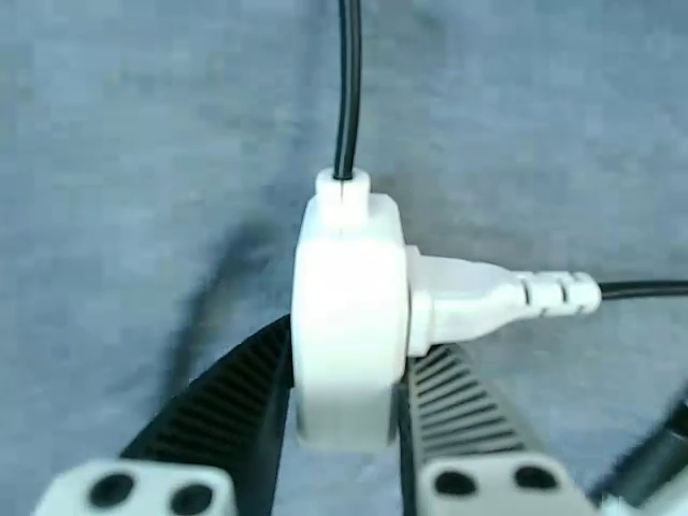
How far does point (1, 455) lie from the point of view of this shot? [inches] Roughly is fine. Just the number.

6

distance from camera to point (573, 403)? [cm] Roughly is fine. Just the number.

15

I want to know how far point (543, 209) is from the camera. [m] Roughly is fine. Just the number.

0.12

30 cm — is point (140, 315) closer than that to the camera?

Yep

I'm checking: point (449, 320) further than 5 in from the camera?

Nope

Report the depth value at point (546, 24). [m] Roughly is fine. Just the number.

0.10

